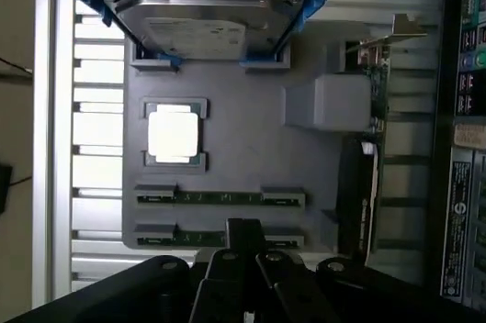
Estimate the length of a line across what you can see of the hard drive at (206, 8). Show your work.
Real size ≈ 11.4 cm
Opposite edges: (86, 3), (311, 14)
Size in the image = √((311 − 86)² + (14 − 3)²) = 225 px
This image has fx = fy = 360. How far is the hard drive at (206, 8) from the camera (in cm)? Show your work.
Depth = focal length × real size / size in the image = 360 × 11.4 / 225 = 18.2 cm
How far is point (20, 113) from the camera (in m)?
1.179
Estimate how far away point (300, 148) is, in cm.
32.0
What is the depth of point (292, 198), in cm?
30.3
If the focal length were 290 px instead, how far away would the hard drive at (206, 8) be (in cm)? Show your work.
Depth = focal length × real size / size in the image = 290 × 11.4 / 225 = 14.7 cm
